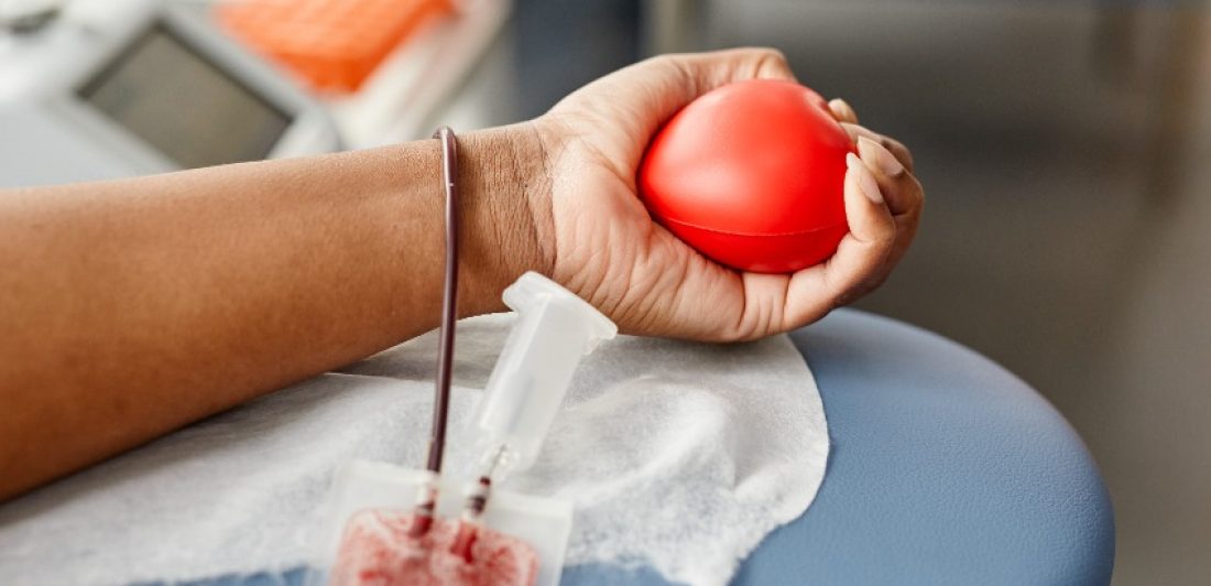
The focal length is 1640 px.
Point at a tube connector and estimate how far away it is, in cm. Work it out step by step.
Location: (535, 369)
Edge pixels: (494, 476), (567, 290)
Size in the image = sqrt((567 - 494)**2 + (476 - 290)**2) = 200 px
True size ~ 5.3 cm
Distance = focal length * true size / size in the image = 1640 * 5.3 / 200 = 43.5 cm
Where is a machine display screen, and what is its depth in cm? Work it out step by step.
Location: (185, 105)
Edge pixels: (100, 71), (275, 143)
Size in the image = sqrt((275 - 100)**2 + (143 - 71)**2) = 189 px
True size ~ 9.3 cm
Distance = focal length * true size / size in the image = 1640 * 9.3 / 189 = 80.7 cm
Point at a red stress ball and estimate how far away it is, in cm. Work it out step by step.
Location: (752, 177)
Edge pixels: (643, 160), (842, 192)
Size in the image = sqrt((842 - 643)**2 + (192 - 160)**2) = 202 px
True size ~ 6.2 cm
Distance = focal length * true size / size in the image = 1640 * 6.2 / 202 = 50.3 cm
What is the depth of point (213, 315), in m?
0.456
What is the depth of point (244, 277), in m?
0.464
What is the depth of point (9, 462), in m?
0.422
